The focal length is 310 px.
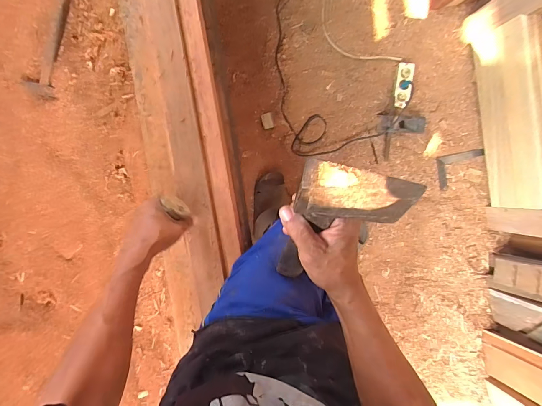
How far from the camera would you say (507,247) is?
1.295 metres

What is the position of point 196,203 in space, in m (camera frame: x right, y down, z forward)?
(-0.139, 0.000, 0.587)

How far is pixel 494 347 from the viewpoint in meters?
1.214

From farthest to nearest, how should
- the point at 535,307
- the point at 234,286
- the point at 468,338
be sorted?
1. the point at 468,338
2. the point at 535,307
3. the point at 234,286

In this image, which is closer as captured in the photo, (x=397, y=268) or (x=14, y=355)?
(x=14, y=355)

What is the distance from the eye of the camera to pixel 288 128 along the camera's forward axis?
1.240 meters

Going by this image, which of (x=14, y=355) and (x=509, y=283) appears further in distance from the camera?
(x=509, y=283)

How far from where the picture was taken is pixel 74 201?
2.363ft

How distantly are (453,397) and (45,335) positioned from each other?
4.870 ft

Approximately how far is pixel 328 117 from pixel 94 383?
1101 mm

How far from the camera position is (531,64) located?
1.030 meters

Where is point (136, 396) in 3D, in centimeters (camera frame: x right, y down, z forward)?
(-32.4, 46.9, 75.7)

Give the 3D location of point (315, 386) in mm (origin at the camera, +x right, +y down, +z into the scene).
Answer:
(60, 247, 419)

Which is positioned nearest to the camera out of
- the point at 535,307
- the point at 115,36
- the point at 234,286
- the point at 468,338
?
the point at 234,286

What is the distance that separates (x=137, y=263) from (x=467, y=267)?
4.237 feet

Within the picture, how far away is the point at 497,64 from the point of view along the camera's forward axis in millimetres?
1119

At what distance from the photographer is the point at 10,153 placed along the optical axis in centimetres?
72.3

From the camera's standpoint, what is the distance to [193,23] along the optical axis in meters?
0.583

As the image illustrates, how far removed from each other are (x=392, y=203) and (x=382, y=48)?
113.0 centimetres

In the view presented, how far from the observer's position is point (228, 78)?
1211mm

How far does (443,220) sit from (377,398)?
3.501ft

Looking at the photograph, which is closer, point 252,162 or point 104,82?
point 104,82

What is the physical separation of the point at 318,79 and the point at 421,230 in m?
0.727
